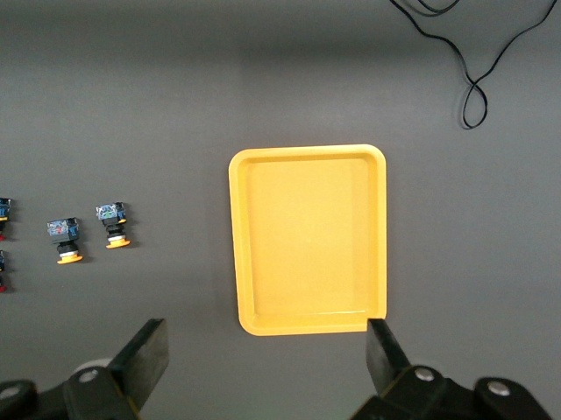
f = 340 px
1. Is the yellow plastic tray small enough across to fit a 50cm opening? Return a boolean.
True
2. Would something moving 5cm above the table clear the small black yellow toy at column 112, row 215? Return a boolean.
True
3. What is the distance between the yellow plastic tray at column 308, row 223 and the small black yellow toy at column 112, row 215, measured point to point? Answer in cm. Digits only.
34.4
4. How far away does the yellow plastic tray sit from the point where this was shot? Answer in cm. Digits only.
60.9
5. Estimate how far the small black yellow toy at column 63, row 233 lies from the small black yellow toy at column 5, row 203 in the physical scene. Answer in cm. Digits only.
12.7
